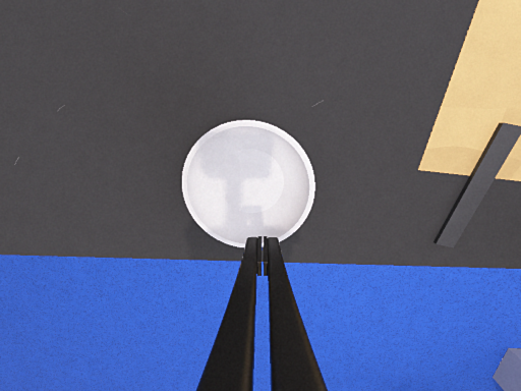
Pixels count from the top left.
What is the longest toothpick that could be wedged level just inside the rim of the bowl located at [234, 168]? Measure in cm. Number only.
9
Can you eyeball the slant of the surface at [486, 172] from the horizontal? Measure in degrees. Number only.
0
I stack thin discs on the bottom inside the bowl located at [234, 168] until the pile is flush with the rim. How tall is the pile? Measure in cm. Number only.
2
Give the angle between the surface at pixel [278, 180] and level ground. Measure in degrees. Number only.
1
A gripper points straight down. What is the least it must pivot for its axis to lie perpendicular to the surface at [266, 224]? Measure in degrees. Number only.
45
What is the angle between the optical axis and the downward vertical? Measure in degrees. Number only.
20
